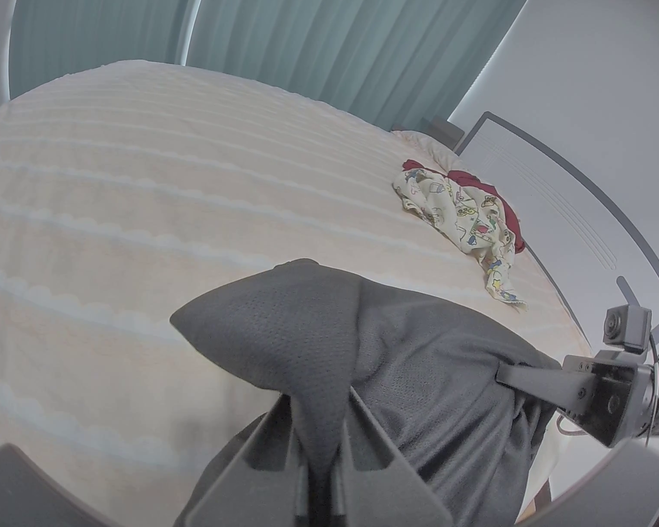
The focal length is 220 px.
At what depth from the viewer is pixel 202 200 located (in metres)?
0.21

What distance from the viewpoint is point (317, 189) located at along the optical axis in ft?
1.07

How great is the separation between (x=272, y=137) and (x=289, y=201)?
0.22 meters

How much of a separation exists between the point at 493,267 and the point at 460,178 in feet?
1.13

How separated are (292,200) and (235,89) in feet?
2.17

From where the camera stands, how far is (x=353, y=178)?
0.42 metres

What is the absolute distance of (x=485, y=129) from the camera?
1102mm

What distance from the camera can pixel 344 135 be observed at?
64.0 cm

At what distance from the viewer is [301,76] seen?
1090mm

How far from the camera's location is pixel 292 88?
44.67 inches

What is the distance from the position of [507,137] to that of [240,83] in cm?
138.5

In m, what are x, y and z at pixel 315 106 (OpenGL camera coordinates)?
(-0.051, 0.658, -0.825)

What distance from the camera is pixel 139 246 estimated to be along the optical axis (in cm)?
14.9

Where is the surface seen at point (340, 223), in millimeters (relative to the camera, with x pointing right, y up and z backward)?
(14, 52, -292)

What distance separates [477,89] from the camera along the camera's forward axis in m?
1.16

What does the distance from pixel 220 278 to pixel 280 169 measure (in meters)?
0.22

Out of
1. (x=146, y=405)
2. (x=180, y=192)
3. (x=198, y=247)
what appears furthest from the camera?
(x=180, y=192)

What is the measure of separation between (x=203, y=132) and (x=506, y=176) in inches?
53.73

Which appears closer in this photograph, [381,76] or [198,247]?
[198,247]

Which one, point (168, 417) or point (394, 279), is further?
point (394, 279)

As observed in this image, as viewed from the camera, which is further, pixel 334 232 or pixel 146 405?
pixel 334 232

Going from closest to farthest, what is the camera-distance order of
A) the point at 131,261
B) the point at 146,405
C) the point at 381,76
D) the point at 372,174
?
the point at 146,405
the point at 131,261
the point at 372,174
the point at 381,76

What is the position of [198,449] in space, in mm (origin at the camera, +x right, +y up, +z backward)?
(-72, -103, -89)
